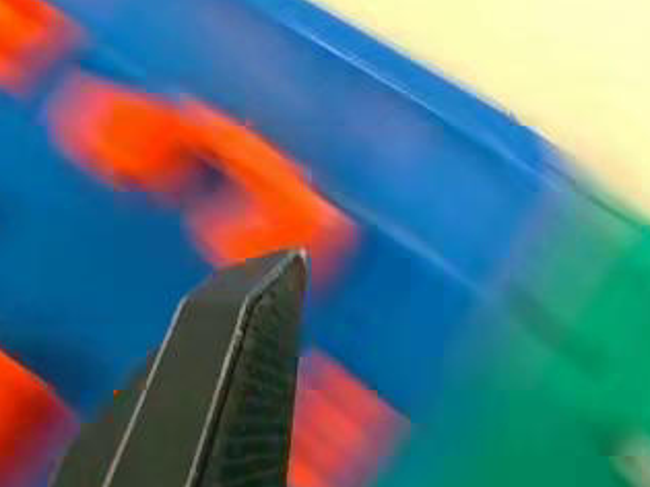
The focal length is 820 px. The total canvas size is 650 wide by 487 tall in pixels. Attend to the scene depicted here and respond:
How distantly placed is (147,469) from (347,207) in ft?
0.48

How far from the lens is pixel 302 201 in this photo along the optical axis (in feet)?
0.68

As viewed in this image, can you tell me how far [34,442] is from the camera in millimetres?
190

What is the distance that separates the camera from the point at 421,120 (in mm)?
215

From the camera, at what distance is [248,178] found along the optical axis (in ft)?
0.69

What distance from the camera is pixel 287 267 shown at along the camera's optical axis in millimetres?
90

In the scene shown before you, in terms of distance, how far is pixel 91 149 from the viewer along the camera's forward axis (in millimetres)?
220

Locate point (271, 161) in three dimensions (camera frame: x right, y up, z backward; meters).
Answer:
(-0.014, 0.021, -0.213)

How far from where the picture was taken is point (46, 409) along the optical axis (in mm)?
193

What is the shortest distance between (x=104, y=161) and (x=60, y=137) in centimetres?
1.5

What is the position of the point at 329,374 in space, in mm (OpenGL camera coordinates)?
(1, -30, -187)

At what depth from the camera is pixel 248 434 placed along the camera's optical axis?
0.07 meters

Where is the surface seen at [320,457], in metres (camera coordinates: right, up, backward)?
(-0.001, -0.046, -0.178)

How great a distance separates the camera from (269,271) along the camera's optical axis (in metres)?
0.09
